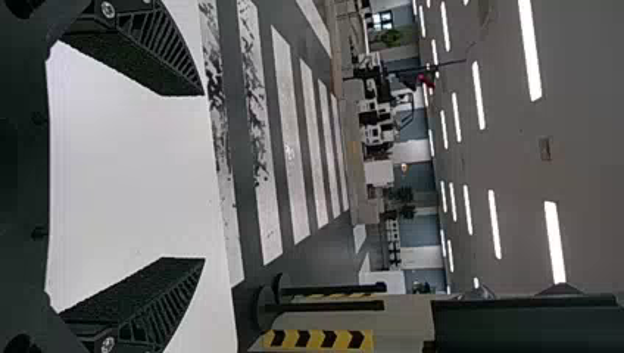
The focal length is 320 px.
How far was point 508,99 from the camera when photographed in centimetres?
452.3

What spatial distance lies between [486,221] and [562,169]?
3.525 m

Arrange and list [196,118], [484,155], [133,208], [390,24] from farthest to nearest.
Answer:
1. [390,24]
2. [484,155]
3. [196,118]
4. [133,208]

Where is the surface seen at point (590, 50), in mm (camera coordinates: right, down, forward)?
(2238, -1019, 2594)

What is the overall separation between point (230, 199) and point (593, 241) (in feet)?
10.304

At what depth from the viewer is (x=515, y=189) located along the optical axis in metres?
4.584

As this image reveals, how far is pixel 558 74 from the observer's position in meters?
3.104

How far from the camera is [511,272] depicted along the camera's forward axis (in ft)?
16.960

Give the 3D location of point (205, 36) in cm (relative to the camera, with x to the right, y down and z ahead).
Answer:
(-71.8, -89.5, 204.3)

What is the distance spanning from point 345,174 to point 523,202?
3083 mm

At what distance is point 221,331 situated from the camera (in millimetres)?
591

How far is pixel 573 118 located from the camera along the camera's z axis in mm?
2932

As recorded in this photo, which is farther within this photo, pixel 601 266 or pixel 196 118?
pixel 601 266

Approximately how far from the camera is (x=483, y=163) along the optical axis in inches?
243.62

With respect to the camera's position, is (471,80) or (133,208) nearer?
(133,208)

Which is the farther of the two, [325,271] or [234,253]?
[325,271]

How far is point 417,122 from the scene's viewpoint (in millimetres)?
13153

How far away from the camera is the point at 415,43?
1329.7 centimetres

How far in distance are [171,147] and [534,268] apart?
4.980 metres

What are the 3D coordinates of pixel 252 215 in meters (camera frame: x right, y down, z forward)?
(-0.485, 0.303, 2.402)

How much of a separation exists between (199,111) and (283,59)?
3127mm

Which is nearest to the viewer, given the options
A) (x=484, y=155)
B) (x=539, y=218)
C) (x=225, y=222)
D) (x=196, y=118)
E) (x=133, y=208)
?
(x=133, y=208)

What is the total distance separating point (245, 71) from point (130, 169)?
228.3 centimetres
